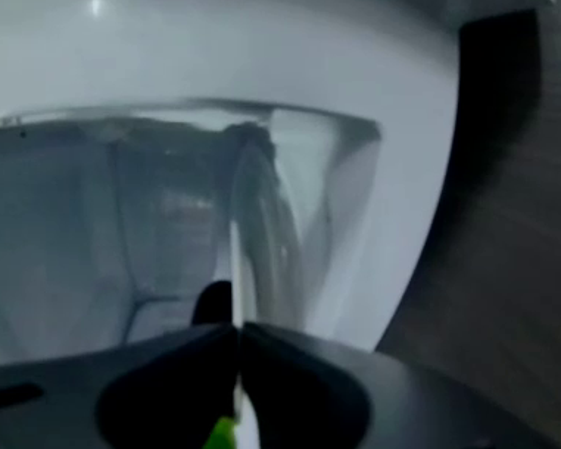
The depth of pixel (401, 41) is five centimetres.
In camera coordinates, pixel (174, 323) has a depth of thirty-one centimetres.
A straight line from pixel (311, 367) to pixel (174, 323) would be thirty-two centimetres long.
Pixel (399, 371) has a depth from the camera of six centimetres.
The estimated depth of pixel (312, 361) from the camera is seven centimetres.
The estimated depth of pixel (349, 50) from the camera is five centimetres.
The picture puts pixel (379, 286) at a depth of eight centimetres.
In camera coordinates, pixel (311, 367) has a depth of seven centimetres.
